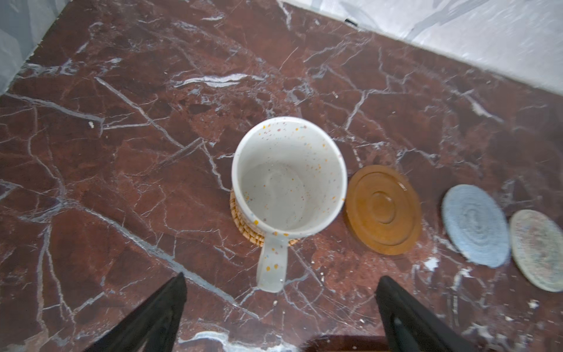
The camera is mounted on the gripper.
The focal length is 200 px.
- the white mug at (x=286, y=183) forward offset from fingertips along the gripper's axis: 14.8 centimeters
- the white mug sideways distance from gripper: Right: 1.0 centimeters
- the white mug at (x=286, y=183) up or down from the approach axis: Down
